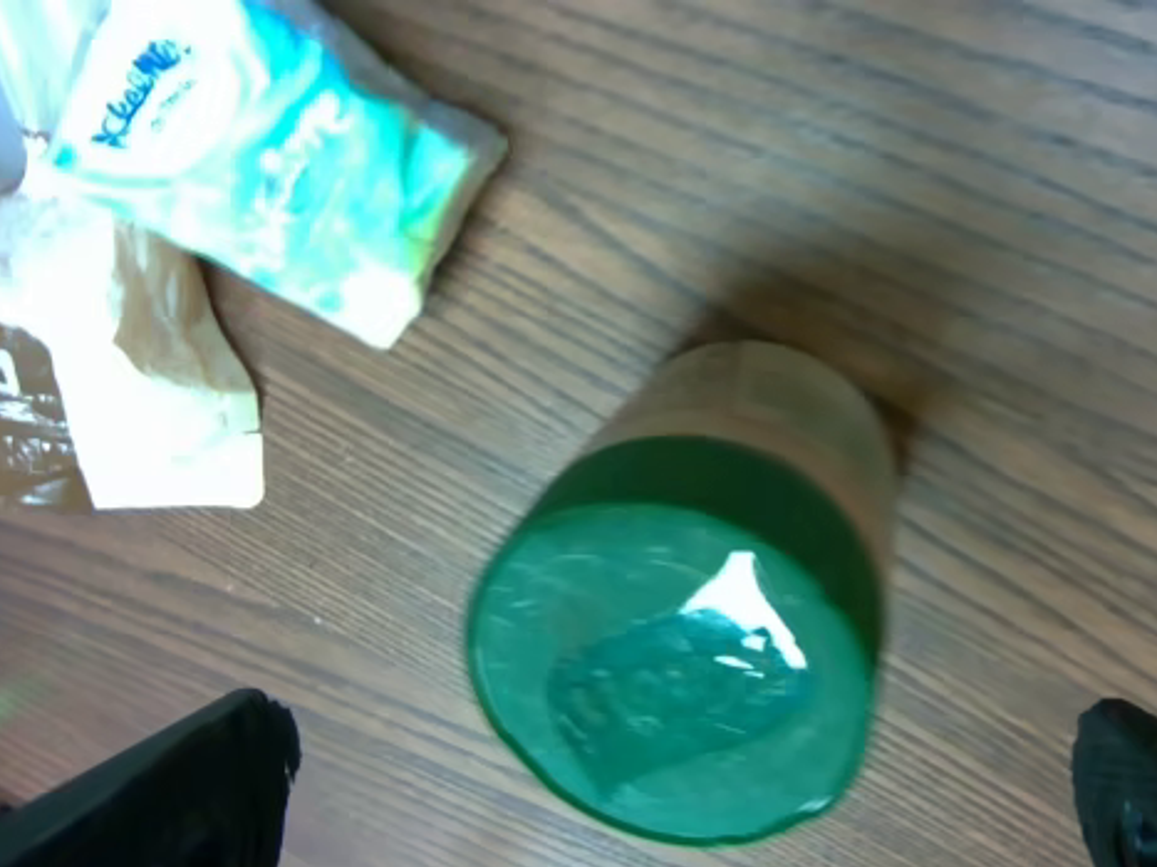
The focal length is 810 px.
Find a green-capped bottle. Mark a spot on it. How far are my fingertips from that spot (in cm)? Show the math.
Where the fingertips would meet: pixel (697, 737), depth: about 9.5 cm
Green-capped bottle: pixel (675, 615), depth: about 11.5 cm
Forward = object depth - fingertip depth = 11.5 - 9.5 = 2.0 cm
Right of the fingertips: about -0.3 cm
Down from the fingertips: about -1.0 cm
Distance = sqrt(forward^2 + right^2 + down^2) = sqrt(2.0^2 + (-0.3)^2 + (-1.0)^2) = 2.3 cm
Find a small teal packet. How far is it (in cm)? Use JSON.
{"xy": [246, 135], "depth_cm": 15.4}
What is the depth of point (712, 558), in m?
0.11
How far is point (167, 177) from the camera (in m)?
0.16
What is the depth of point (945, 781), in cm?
22.0
